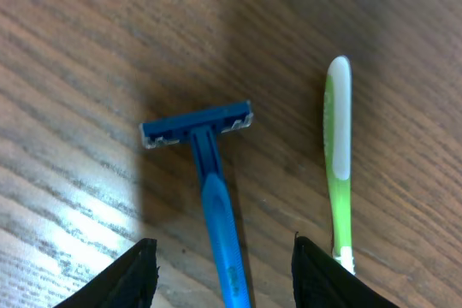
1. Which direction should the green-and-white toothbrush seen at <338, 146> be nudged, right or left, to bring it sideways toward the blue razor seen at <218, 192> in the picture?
left
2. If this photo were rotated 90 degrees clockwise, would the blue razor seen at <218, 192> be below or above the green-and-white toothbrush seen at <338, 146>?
above
